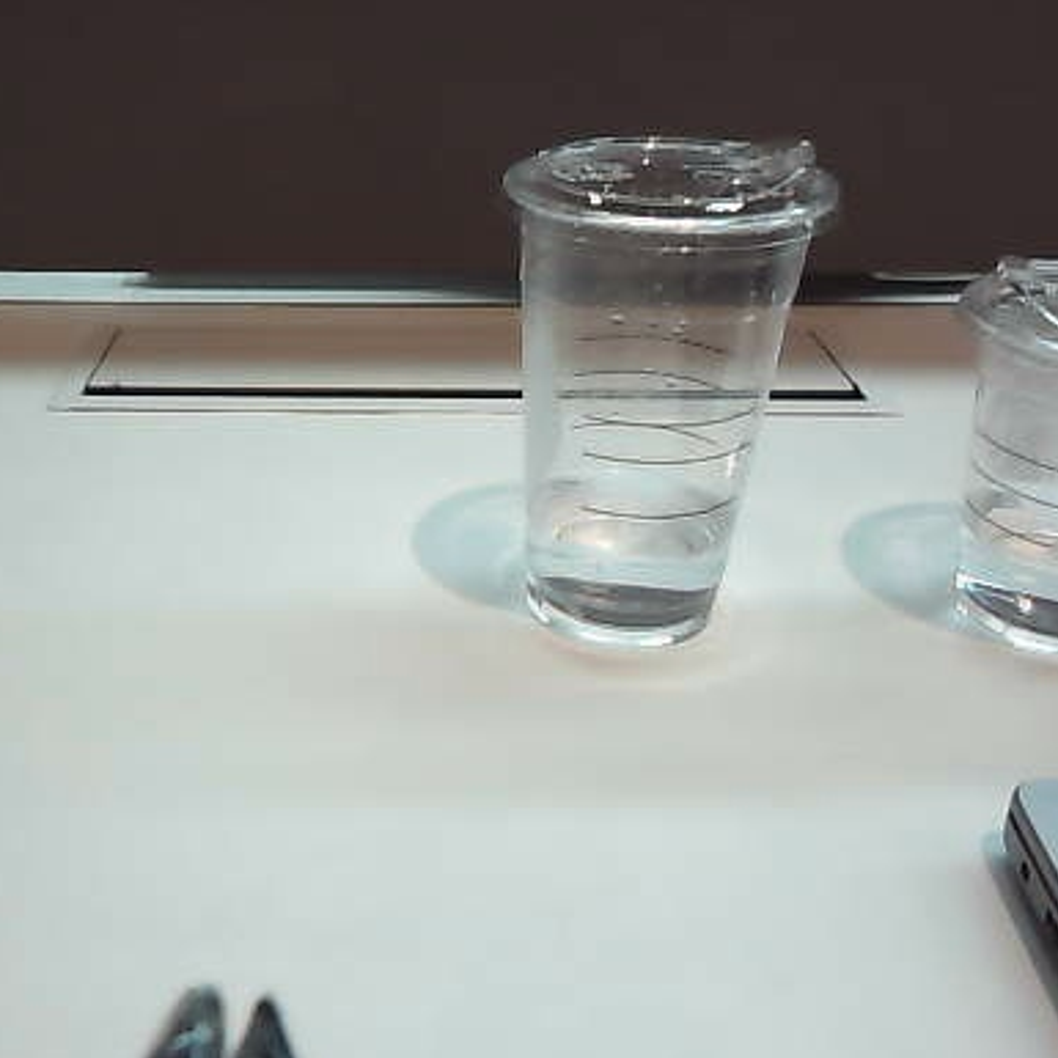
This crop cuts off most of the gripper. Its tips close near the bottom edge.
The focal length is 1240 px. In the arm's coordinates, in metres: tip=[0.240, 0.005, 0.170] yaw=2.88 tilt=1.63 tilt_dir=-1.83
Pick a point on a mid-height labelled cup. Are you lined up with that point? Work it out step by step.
Mid-height labelled cup: pixel (666, 243)
Where the gripper would land if lowered straight down: below the picture
Gap right in the picture ≈ 0.090 m
Gap up in the picture ≈ 0.268 m
Picture right, in the arm's axes = (cos(yaw), sin(yaw)) = (cos(2.88), sin(2.88)) = (-0.966, 0.259)
Picture up, in the arm's axes = (-sin(yaw), cos(yaw)) = (-0.259, -0.966)
Move = gap right · picture right + gap up · picture up = 0.090 · (-0.966, 0.259) + 0.268 · (-0.259, -0.966) = (-0.156, -0.236) m
Target = tip + move = (0.240, 0.005) + (-0.156, -0.236) = (0.084, -0.231) m
Length of the move = √((-0.156)² + (-0.236)²) = 0.283 m
Lined up (within 0.02 m)? 0.283 ≥ 0.02, so no
